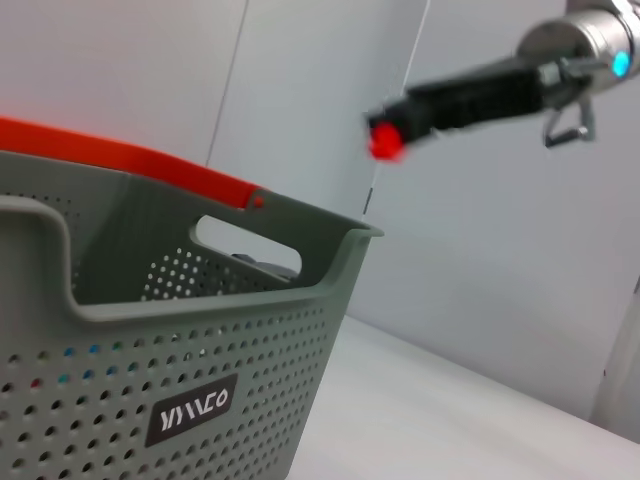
What is the Euclidean distance between point (99, 16) and point (136, 203) in inches? Tell me briefly. Answer: Roughly 5.9 inches.
What is the Euclidean distance between point (377, 82) and point (267, 360) in inches? Tell me briefly. Answer: Roughly 24.0 inches.
What is the Euclidean distance between point (24, 461) and point (634, 150) in inches? Tell me briefly. Answer: Roughly 31.9 inches.
